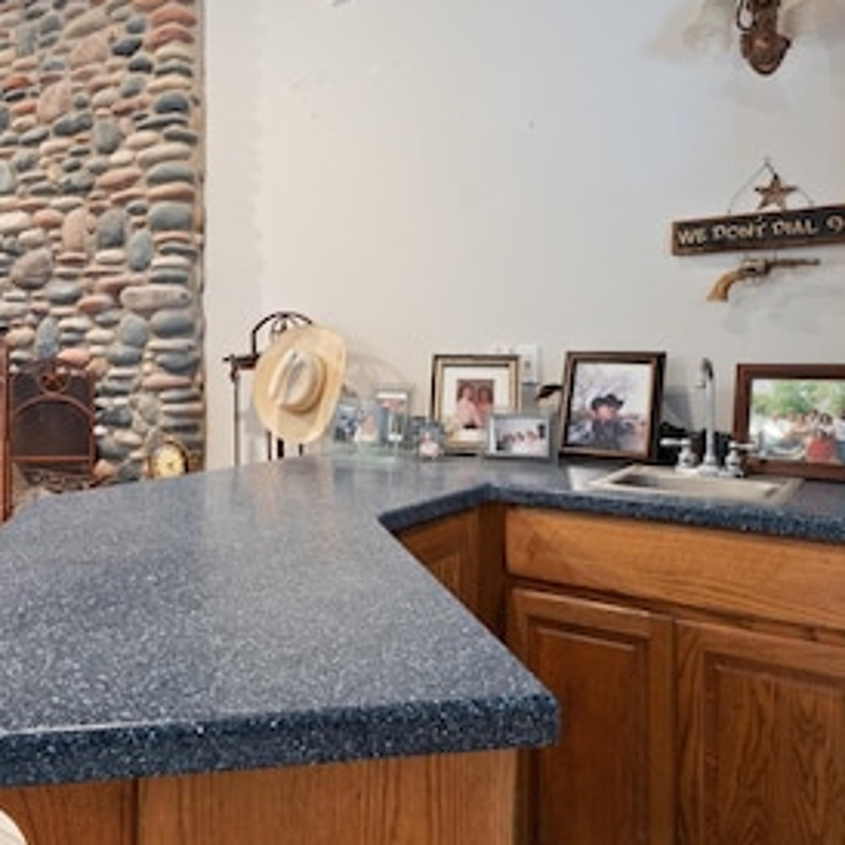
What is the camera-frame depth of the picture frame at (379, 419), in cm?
248.6
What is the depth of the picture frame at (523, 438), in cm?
225.2
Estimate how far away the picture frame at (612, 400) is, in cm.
219.7
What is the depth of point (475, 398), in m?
2.447
